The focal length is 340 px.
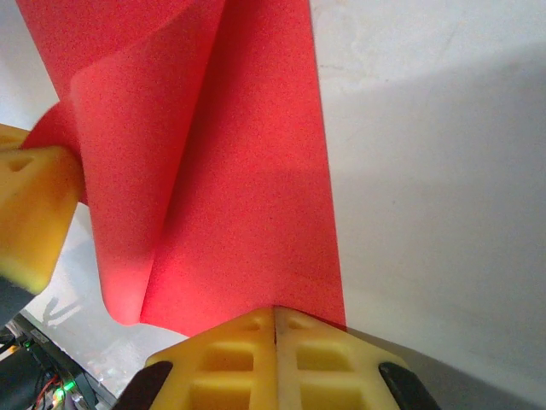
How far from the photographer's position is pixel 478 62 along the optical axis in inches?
1.69

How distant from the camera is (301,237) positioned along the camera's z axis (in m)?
0.074

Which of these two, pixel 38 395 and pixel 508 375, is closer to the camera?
pixel 508 375

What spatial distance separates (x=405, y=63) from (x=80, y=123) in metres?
0.071

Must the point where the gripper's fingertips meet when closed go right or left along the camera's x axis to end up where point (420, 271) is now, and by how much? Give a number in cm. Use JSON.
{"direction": "right", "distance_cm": 2.6}

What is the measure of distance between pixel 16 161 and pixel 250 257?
69 mm

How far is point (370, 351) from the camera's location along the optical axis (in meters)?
0.067

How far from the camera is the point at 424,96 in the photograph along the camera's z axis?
48mm

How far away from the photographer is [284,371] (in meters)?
0.061

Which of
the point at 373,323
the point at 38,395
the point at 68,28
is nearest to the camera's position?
the point at 373,323

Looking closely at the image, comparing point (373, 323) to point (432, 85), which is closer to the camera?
point (432, 85)

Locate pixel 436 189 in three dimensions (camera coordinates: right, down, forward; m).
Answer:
(0.026, -0.003, 0.053)

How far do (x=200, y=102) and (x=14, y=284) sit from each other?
0.070m

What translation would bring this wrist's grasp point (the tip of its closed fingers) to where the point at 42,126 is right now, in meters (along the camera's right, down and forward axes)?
(-0.068, -0.056, 0.003)

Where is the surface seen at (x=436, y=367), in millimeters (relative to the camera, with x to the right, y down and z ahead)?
(33, 33, 67)

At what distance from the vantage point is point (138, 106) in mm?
68

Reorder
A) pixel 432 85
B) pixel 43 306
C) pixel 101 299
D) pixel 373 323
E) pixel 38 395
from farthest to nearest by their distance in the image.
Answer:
pixel 38 395 → pixel 43 306 → pixel 101 299 → pixel 373 323 → pixel 432 85

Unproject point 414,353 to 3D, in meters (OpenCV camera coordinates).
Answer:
(0.030, 0.031, 0.069)

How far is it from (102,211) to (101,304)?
0.426 ft

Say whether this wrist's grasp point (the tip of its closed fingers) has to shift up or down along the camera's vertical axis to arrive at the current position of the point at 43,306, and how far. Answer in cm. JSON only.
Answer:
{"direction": "down", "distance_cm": 6.3}

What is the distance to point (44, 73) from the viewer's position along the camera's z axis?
4.58 inches

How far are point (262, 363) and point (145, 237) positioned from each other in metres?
0.053

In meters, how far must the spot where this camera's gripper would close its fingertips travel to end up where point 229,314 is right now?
0.019

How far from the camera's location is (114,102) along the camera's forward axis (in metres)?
0.068

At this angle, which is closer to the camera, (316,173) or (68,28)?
(316,173)

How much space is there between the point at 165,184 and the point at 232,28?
0.042 m

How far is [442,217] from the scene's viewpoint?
5.4cm
